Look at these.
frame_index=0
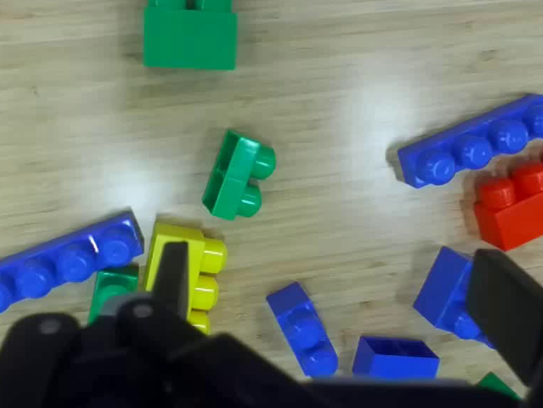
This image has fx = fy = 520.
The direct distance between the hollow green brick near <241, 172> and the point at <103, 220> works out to 118 millimetres.
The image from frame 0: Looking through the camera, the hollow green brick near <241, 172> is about 386 millimetres away.
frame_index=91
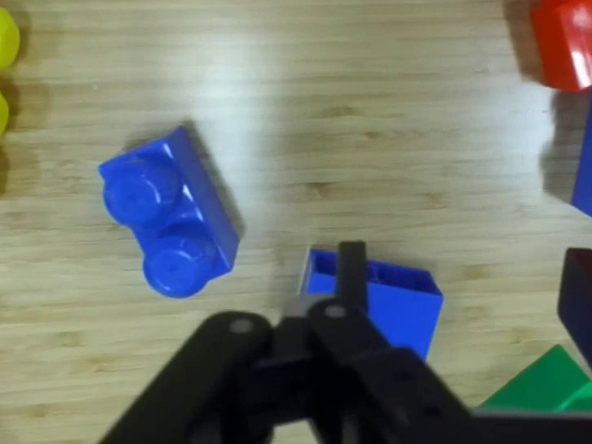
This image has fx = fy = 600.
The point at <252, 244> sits 300 millimetres from the camera.
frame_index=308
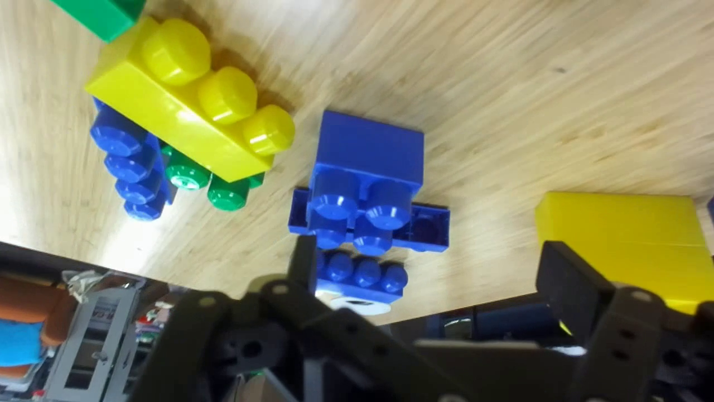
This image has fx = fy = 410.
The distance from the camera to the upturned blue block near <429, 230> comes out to 339 millimetres.
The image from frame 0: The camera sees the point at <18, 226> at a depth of 392 millimetres.
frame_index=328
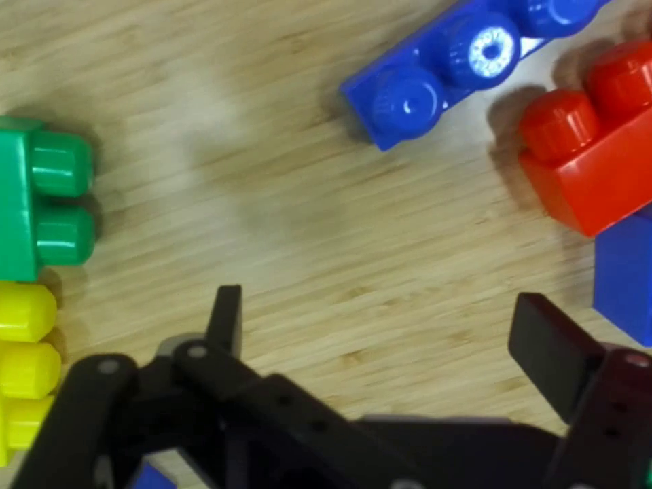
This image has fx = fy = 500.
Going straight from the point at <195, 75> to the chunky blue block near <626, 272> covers 212 millimetres.
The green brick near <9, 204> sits 192 millimetres from the camera.
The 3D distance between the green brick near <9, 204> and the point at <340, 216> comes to 143 millimetres.
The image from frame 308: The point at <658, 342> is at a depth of 91 millimetres.
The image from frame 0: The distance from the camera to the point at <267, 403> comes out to 82 millimetres.
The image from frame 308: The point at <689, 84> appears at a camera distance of 205 millimetres.
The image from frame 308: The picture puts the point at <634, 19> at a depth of 176 millimetres.
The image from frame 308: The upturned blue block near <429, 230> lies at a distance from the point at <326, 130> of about 142 millimetres.
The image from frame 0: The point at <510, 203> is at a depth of 442 millimetres.
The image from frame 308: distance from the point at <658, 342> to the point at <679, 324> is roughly 32 millimetres
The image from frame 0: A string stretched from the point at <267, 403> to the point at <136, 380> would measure 44 millimetres.
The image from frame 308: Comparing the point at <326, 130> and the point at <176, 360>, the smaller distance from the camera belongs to the point at <176, 360>.
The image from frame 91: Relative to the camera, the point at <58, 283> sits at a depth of 306 millimetres.
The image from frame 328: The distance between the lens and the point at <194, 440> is 113 millimetres.
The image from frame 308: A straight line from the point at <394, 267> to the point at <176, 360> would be 385 millimetres long.
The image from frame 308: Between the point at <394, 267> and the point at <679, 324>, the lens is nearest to the point at <679, 324>.
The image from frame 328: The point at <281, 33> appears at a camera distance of 209 millimetres.
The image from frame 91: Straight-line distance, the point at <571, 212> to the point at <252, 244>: 163 millimetres.
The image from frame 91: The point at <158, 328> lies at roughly 315 millimetres from the camera.
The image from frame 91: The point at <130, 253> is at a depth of 302 millimetres.
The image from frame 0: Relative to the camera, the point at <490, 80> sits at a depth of 441 millimetres.
